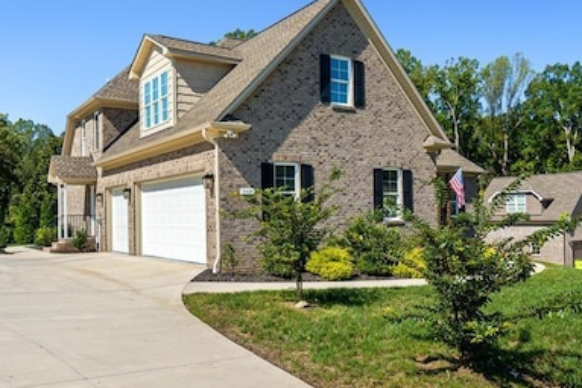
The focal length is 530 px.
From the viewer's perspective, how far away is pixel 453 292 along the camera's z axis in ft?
18.7

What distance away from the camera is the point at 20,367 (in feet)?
19.2

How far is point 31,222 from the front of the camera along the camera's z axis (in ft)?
97.3

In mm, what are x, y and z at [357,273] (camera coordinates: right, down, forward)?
(1713, 2033, 13608)

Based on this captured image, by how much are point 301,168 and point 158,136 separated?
16.0 feet

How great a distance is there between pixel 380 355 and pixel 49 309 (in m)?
5.83

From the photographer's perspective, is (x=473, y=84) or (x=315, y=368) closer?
(x=315, y=368)

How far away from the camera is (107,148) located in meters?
21.3

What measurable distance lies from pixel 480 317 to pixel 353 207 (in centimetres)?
979

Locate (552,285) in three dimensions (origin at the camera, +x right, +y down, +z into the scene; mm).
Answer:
(5740, 2007, 11704)

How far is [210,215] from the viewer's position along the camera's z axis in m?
13.6

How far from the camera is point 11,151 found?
35.7 meters

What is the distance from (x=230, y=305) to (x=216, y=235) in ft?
14.6

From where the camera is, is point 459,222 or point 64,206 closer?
point 459,222

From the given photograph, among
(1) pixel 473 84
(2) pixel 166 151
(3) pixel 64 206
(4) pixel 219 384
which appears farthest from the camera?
(1) pixel 473 84

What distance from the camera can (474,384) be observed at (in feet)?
18.6

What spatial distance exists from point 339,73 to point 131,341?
1090 centimetres

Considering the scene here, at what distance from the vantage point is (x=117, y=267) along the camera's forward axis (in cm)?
1488

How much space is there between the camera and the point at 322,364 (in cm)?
628

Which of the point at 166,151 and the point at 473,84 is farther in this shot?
the point at 473,84

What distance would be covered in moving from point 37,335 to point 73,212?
722 inches

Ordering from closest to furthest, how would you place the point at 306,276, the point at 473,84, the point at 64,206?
the point at 306,276
the point at 64,206
the point at 473,84

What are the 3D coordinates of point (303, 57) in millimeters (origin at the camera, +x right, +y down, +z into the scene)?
(334, -3817, 14892)
